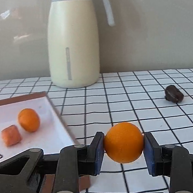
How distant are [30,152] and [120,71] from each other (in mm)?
560

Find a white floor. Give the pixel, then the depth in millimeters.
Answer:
[50, 124], 348 millimeters

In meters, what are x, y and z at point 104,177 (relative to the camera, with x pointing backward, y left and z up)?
(-0.236, -0.007, -0.100)

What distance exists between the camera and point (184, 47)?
0.610 meters

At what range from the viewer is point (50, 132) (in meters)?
0.329

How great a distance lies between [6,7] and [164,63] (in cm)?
54.1

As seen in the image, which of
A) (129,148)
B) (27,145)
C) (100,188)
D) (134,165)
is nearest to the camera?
(129,148)

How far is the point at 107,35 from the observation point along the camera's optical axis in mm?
592

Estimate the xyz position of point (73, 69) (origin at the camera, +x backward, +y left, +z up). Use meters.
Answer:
(-0.480, 0.055, 0.063)

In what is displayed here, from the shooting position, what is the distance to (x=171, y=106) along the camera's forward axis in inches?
15.45

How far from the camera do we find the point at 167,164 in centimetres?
9.6

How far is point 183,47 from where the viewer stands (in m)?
0.608

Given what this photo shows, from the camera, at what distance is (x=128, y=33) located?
591 mm

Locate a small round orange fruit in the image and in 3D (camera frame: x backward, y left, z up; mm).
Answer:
(123, 142), at (-135, -18, -31)

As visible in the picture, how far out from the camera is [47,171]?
96 millimetres

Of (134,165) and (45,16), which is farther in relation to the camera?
(45,16)

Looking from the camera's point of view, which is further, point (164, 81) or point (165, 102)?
point (164, 81)

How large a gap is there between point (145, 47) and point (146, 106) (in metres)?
0.275

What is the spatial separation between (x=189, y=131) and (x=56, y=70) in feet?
1.099
